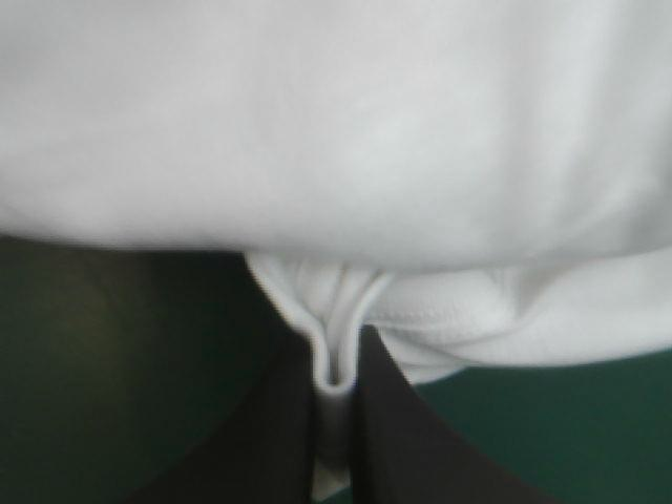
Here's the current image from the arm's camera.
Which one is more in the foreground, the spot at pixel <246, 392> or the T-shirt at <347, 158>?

The T-shirt at <347, 158>

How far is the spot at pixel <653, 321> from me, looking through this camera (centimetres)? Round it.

15 centimetres

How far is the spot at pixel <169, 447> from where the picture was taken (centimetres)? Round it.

16 centimetres

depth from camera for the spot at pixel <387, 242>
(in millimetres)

127 millimetres

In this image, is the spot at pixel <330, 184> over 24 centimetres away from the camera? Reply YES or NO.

NO

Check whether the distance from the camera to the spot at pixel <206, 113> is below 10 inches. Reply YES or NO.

YES

